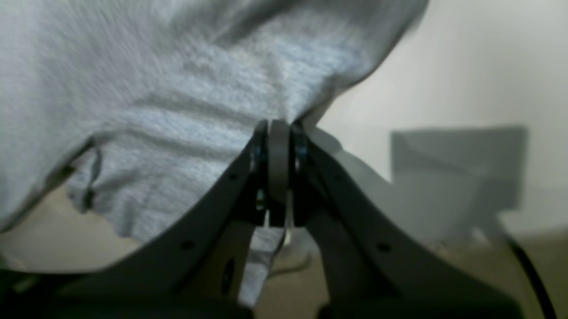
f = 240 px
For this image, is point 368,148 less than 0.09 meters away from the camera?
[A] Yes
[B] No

[B] No

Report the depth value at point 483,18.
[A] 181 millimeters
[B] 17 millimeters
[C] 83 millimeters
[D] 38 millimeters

[C] 83 millimeters

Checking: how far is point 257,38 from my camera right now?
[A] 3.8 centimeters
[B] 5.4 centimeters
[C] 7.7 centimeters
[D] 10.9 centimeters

[D] 10.9 centimeters

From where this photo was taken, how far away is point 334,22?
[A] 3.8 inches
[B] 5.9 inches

[A] 3.8 inches

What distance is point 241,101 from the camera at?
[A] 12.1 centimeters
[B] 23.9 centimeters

[A] 12.1 centimeters

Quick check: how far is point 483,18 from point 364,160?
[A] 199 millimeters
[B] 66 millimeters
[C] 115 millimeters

[B] 66 millimeters

